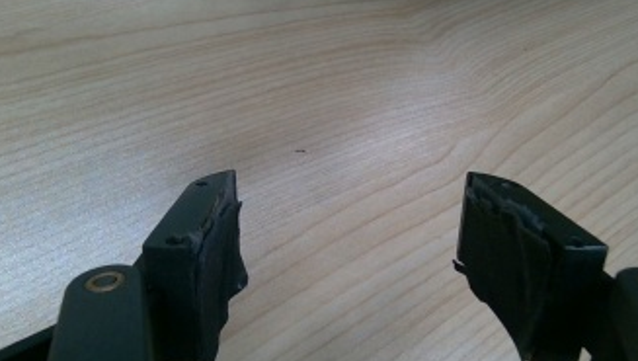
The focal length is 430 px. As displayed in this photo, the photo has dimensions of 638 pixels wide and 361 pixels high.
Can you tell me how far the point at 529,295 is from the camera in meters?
0.08

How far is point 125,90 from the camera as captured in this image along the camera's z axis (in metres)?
0.14

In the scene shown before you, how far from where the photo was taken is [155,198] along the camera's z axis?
0.14 metres

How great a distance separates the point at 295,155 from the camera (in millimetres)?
158

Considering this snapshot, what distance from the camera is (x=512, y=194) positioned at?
0.09 metres

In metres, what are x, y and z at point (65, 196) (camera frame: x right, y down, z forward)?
(-0.079, 0.005, 0.128)

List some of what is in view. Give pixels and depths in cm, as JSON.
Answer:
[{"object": "wooden table", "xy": [334, 80], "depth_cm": 17.4}]

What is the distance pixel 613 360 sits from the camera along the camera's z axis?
0.07 metres

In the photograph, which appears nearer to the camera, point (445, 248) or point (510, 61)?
point (445, 248)

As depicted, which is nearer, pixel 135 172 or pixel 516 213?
pixel 516 213

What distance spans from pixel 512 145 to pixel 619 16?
129 mm

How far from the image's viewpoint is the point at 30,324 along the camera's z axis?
0.377 feet

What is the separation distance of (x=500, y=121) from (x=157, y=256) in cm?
17.2

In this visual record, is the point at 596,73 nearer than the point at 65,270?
No

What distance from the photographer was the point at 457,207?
6.82 inches

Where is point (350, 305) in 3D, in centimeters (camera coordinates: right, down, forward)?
(1.1, 4.4, 14.7)

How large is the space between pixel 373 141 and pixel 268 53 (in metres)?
0.05

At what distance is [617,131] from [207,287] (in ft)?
0.75
